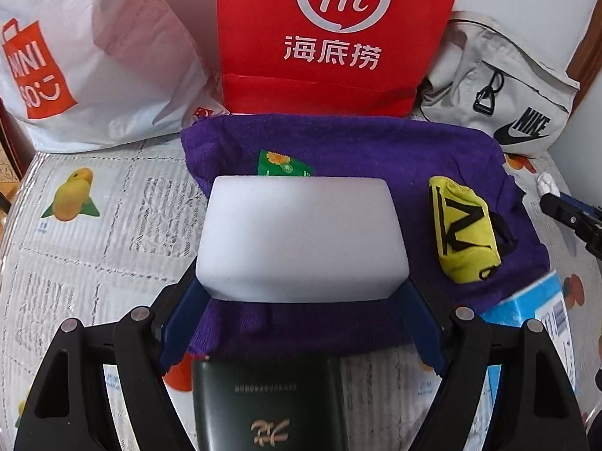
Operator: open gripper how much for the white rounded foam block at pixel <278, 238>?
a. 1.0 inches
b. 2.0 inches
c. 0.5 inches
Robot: b
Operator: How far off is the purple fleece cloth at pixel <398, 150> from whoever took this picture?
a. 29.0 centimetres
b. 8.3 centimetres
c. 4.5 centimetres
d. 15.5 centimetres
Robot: a
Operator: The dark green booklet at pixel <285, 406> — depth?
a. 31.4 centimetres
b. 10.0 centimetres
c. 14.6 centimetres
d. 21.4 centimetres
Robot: b
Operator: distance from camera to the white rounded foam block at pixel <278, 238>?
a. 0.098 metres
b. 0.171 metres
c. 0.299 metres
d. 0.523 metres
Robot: a
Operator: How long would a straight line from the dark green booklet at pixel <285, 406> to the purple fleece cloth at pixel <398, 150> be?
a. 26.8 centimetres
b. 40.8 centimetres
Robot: a
